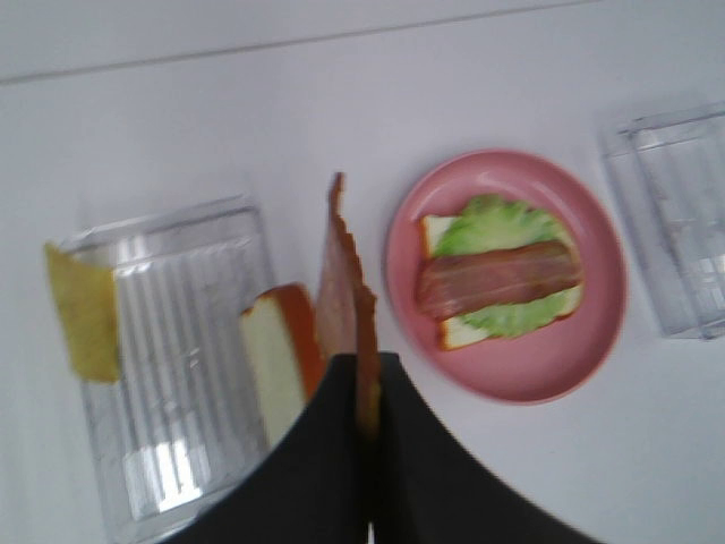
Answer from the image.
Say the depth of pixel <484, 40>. 52.9cm
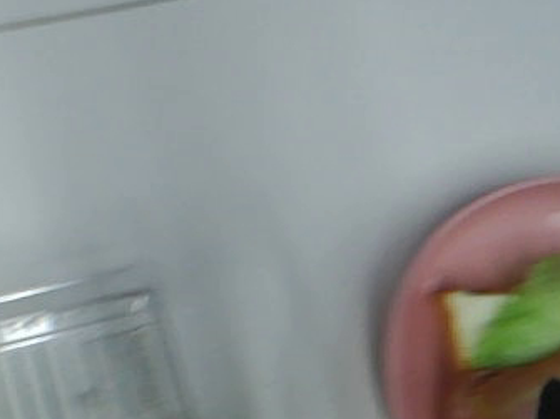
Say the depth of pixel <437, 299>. 39.3cm
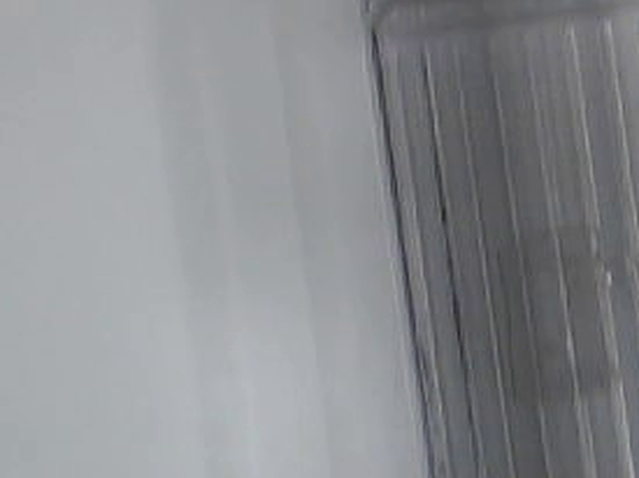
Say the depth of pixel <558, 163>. 34.7cm
